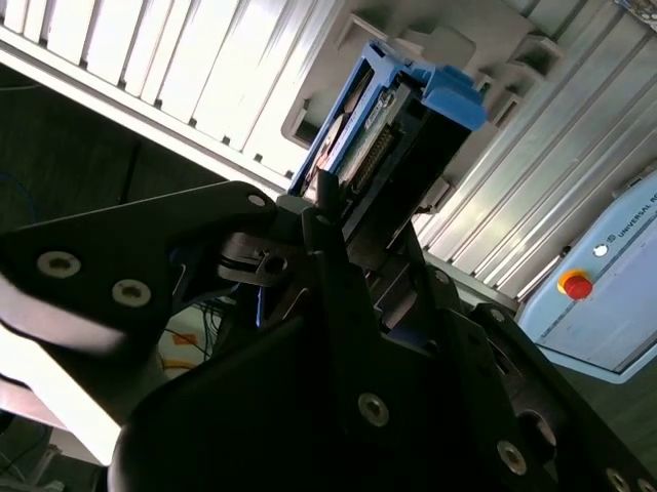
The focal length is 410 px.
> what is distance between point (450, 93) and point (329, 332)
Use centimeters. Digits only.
7.3
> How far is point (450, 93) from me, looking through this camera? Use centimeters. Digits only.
10.9
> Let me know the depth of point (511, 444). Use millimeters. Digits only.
72
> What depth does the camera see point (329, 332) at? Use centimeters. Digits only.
7.8
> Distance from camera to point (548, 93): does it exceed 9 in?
Yes
